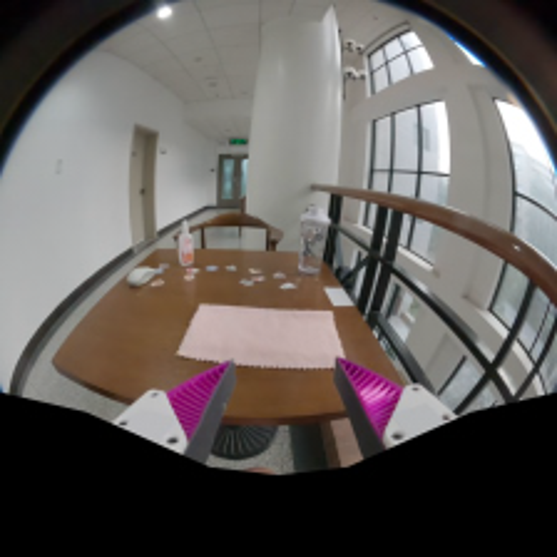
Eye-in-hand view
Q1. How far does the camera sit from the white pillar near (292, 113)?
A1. ~144 cm

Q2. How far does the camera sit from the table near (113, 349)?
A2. ~31 cm

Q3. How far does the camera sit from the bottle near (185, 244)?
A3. ~68 cm

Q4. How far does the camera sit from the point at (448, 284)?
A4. ~267 cm

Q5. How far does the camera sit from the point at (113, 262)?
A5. ~238 cm

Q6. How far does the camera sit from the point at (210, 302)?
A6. ~52 cm

